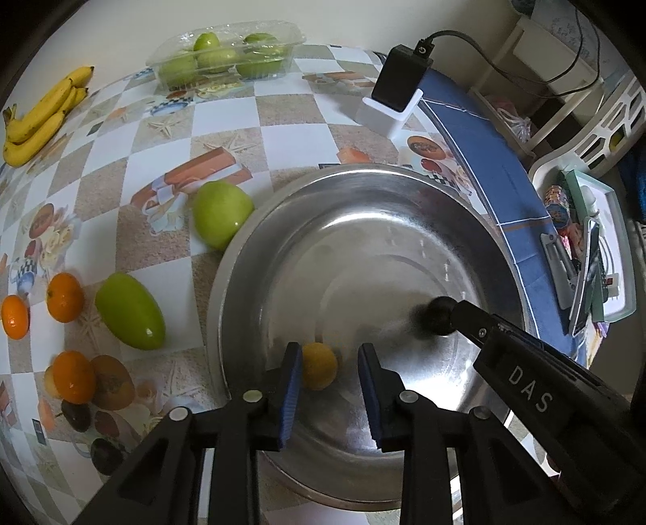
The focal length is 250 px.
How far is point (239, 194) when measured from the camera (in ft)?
0.439

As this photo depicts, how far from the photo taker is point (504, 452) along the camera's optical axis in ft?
0.140

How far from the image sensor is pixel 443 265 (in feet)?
0.620

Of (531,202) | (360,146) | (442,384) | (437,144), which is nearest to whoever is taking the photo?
(442,384)

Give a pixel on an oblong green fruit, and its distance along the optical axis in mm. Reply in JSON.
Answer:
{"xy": [131, 311], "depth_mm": 104}

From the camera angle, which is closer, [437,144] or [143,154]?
[143,154]

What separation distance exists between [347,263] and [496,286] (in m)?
0.132

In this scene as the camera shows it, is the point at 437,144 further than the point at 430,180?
Yes

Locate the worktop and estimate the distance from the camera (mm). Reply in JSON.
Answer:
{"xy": [250, 133], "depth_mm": 187}

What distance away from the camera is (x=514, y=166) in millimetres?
288

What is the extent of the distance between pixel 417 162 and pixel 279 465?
273 mm

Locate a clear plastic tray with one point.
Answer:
[225,56]

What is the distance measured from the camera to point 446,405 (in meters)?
0.158

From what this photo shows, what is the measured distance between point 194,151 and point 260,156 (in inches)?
2.41

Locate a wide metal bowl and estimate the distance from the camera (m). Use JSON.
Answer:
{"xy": [363, 259], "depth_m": 0.174}

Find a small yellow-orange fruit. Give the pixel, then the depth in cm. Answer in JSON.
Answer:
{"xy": [319, 366], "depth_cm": 12.6}

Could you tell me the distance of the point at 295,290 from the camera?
0.156 meters

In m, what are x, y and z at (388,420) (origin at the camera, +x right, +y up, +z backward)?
(0.019, -0.041, -0.066)

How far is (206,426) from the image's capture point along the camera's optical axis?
62 millimetres

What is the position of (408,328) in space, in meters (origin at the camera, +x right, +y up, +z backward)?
(0.057, -0.031, -0.168)

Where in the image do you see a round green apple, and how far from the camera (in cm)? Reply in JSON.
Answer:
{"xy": [221, 213], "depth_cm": 12.7}

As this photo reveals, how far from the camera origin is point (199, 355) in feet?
0.441
